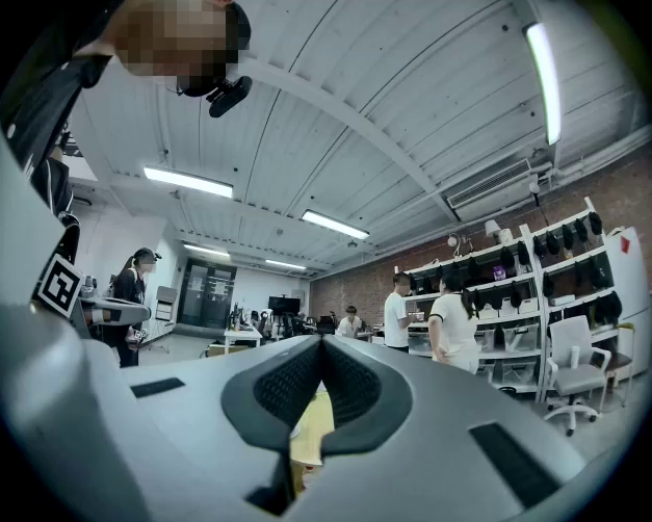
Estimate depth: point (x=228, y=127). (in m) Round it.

1.17

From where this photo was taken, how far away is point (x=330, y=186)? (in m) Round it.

2.10

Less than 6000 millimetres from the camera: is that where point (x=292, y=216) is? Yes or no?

yes

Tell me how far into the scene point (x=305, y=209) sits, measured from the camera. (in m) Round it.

2.61

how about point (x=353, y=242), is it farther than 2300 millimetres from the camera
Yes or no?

yes

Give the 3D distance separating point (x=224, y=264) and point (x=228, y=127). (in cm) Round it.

492

